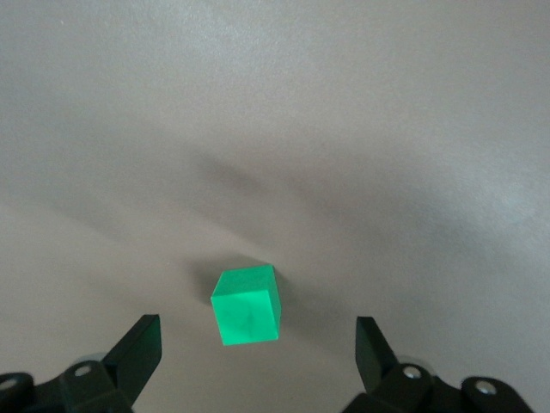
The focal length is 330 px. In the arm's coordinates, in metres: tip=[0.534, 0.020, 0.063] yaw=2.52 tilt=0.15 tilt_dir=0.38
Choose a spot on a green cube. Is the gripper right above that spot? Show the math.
Green cube: pixel (247, 305)
Spot straight below the gripper: (262, 311)
Gap right in the picture ≈ -0.009 m
Gap up in the picture ≈ 0.004 m
Picture right, in the arm's axes = (cos(yaw), sin(yaw)) = (cos(2.52), sin(2.52)) = (-0.813, 0.582)
Picture up, in the arm's axes = (-sin(yaw), cos(yaw)) = (-0.582, -0.813)
Move = gap right × picture right + gap up × picture up = -0.009 × (-0.813, 0.582) + 0.004 × (-0.582, -0.813) = (0.005, -0.008) m
New position = tip + move = (0.534, 0.020) + (0.005, -0.008) = (0.539, 0.012) m
Length of the move = √(0.005² + (-0.008)²) = 0.009 m
Lined up (within 0.02 m)? 0.009 < 0.02, so yes
